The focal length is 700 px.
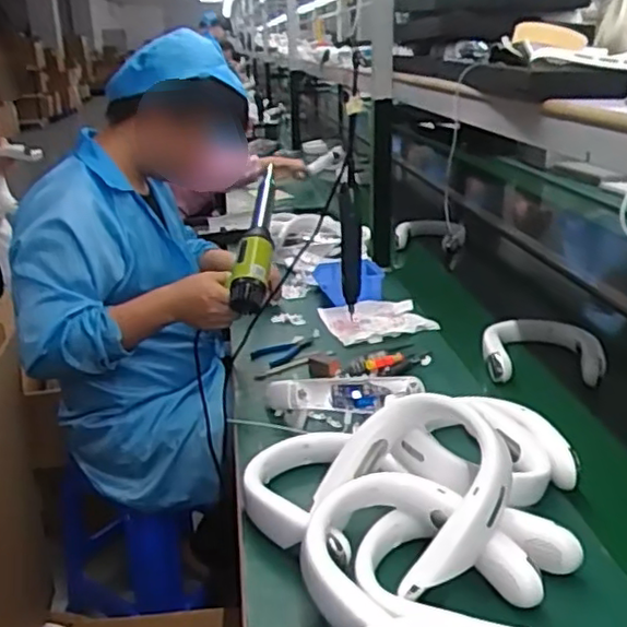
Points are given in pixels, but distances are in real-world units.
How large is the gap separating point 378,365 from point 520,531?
491 mm

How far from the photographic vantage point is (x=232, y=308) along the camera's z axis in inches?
41.79

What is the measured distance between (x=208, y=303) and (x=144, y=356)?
8.75 inches

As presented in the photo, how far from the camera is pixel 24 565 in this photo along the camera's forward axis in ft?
3.964

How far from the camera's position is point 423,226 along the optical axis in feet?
6.577

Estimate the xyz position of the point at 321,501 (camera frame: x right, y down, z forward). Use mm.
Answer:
(8, 192, 711)

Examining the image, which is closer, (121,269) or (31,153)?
(121,269)

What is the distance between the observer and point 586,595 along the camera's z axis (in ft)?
2.374

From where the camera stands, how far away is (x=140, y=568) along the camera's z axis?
154.8 cm

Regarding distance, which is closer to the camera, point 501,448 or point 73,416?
point 501,448

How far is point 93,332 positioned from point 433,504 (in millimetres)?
559

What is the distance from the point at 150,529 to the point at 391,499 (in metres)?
0.977

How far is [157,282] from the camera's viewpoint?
45.31 inches

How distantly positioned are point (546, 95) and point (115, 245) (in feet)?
2.176

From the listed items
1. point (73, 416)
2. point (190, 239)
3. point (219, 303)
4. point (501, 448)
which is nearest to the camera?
point (501, 448)

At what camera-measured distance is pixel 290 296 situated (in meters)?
1.483

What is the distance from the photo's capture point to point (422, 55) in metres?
1.316

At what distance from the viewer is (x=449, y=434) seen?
101.0 cm

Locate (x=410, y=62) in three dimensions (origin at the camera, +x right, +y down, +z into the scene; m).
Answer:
(0.190, -0.494, 1.364)

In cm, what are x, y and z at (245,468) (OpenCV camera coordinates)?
(-8.3, 18.8, 84.8)

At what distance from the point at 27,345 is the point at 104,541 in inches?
28.45

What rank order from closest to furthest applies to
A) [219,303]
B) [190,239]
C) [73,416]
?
[219,303] < [73,416] < [190,239]

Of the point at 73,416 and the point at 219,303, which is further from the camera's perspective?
the point at 73,416
